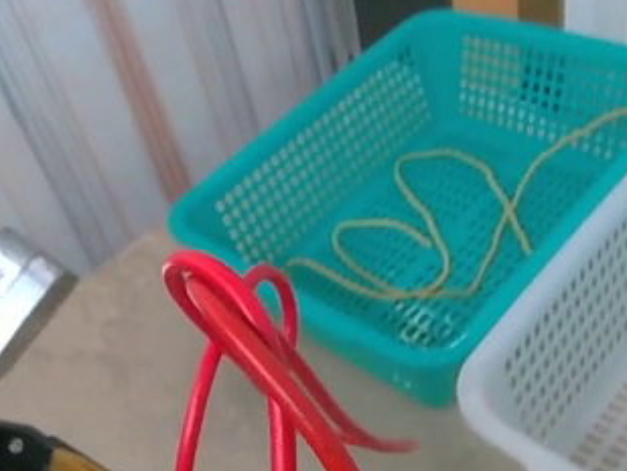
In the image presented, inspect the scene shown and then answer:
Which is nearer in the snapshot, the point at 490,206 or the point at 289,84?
the point at 490,206

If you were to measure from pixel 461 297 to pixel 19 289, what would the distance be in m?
0.44

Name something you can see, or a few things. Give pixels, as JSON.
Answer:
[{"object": "red cable", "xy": [242, 340]}]

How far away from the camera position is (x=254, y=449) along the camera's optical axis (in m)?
0.56

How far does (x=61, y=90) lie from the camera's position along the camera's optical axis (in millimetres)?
718

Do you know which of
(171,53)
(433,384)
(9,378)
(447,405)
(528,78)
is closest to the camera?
(433,384)

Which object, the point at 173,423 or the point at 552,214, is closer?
the point at 173,423

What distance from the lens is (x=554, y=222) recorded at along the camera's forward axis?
654 millimetres

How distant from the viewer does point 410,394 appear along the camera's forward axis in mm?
551

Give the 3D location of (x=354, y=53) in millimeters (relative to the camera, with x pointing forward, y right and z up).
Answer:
(934, 47, 211)

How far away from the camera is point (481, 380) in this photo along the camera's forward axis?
44.0 cm

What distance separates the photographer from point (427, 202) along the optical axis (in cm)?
70.5

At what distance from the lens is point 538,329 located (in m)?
0.48

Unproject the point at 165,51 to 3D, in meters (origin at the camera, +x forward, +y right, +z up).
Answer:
(0.783, -0.146, 0.180)

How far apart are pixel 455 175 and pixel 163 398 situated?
12.69 inches

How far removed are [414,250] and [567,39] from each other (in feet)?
0.71

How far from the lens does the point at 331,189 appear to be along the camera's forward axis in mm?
708

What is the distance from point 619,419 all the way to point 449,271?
17.5cm
